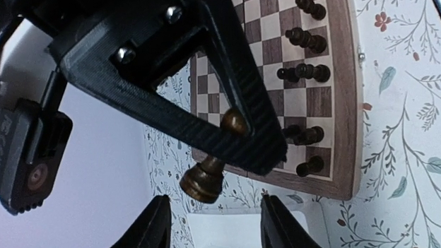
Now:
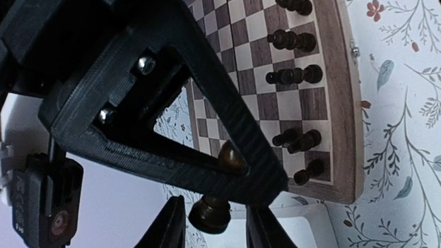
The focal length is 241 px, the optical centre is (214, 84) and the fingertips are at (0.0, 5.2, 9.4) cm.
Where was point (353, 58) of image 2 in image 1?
[358, 63]
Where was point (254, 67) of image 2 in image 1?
[264, 65]
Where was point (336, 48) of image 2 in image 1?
[344, 51]
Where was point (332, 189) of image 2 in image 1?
[330, 185]
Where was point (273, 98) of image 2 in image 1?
[280, 95]
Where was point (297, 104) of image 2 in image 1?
[303, 101]
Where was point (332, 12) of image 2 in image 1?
[344, 19]
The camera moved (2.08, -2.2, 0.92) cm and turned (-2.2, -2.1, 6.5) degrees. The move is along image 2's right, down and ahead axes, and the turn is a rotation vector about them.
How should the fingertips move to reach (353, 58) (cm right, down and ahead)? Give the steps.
Same point in image 1: (358, 63)
Lens distortion: too large to triangulate
Depth ≈ 19.0 cm
Right of the camera ≈ 12.3 cm
Down from the camera ≈ -2.3 cm
Offset = (right, down, depth) - fingertips = (12.3, -2.3, 19.0) - (0.0, 5.2, 9.4) = (12.3, -7.5, 9.6) cm
Between the fingers? no
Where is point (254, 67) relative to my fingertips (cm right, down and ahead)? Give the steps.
Same point in image 1: (264, 65)
Lens distortion: small
With the camera's turn undone = (264, 65) rotated by (2.2, 2.1, -6.5) degrees = (270, 49)
Disparity in y = 49 - 67 = -18 px
Pixels from centre = 49 - 84 = -35 px
Depth = (focal length · move down - pixels from centre · move ahead) / disparity = (241 · (-2.2) - (-35) · 0.92) / (-18) = (-530.2 - (-32.2)) / (-18) = -498 / (-18) = 27.7 cm
Right of the camera = (x - centre x) · depth / focal length = (254 - 214) · 27.7 / 241 = 4.6 cm
Down from the camera = (y - centre y) · depth / focal length = (67 - 84) · 27.7 / 241 = -2.0 cm
Offset = (right, down, depth) - fingertips = (4.6, -2.0, 27.7) - (0.0, 5.2, 9.4) = (4.6, -7.2, 18.3) cm
Between the fingers? no
